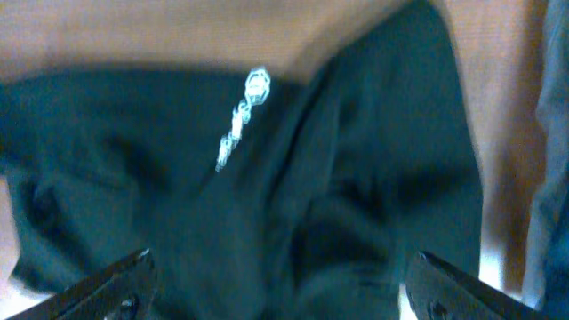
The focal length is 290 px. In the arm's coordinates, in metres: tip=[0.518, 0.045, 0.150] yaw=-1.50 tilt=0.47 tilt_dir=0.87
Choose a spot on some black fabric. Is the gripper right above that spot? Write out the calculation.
Black fabric: at (283, 236)
Spot straight below the gripper: (347, 183)
Offset right in the image ≈ -0.056 m
Offset up in the image ≈ -0.051 m
Image right, in the arm's axes = (cos(yaw), sin(yaw)) = (cos(-1.50), sin(-1.50)) = (0.071, -0.997)
Image up, in the arm's axes = (-sin(yaw), cos(yaw)) = (0.997, 0.071)
Move = offset right × image right + offset up × image up = -0.056 × (0.071, -0.997) + (-0.051) × (0.997, 0.071) = (-0.055, 0.052) m
Goal = tip + move = (0.518, 0.045) + (-0.055, 0.052) = (0.463, 0.097) m
Length of the move = √((-0.055)² + 0.052²) = 0.076 m
Lined up (within 0.02 m)? 0.076 ≥ 0.02, so no
